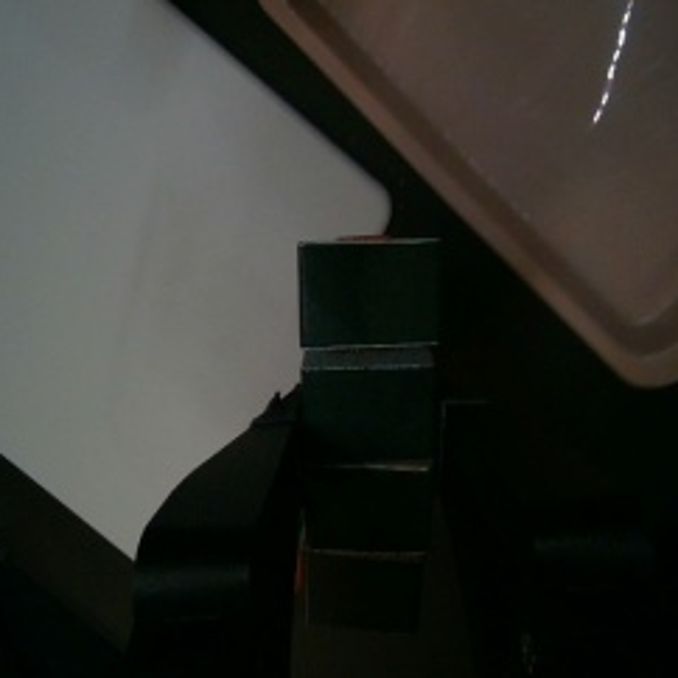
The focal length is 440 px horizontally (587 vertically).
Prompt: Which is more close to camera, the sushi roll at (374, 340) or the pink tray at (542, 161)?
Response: The sushi roll

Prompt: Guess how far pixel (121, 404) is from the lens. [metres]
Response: 0.287 m

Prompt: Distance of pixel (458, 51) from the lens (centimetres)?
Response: 17.5 cm

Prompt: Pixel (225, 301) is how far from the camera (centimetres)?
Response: 24.3 cm

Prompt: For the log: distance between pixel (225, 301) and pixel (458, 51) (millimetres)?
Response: 147 mm

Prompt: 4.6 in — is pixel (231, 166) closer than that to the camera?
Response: No

